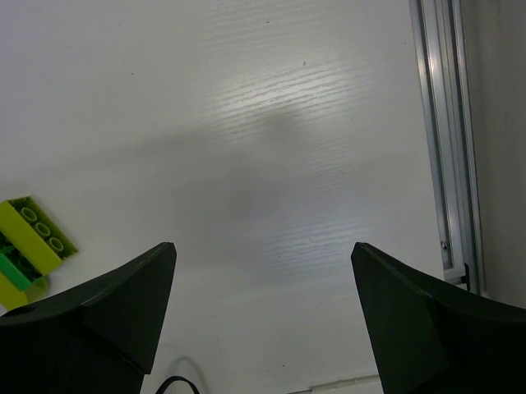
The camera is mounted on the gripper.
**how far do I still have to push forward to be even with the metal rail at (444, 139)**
12.6 cm

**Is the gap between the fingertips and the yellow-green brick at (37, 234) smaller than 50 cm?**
yes

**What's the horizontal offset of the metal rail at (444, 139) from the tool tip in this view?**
right by 14.7 cm

